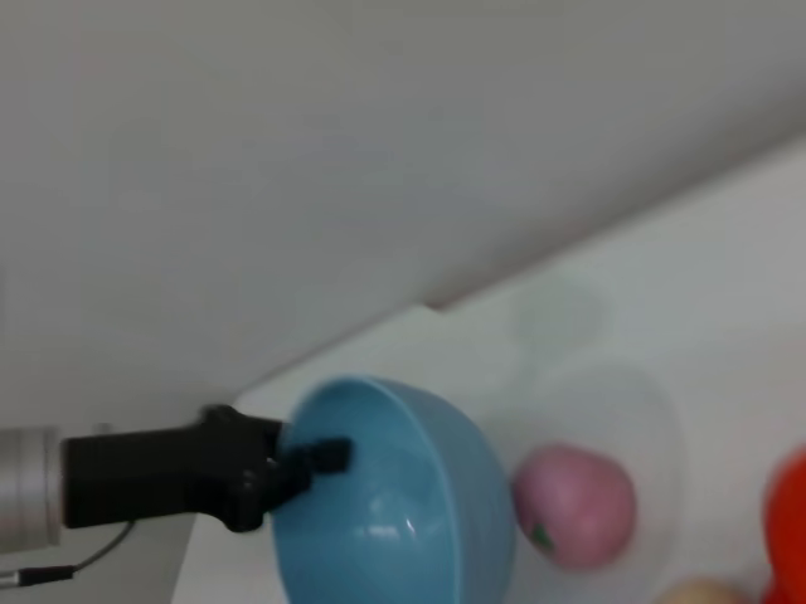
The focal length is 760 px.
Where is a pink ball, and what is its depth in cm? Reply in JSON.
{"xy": [576, 505], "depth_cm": 36.8}
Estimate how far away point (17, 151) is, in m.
0.583
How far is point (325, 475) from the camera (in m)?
0.451
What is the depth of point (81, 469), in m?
0.379
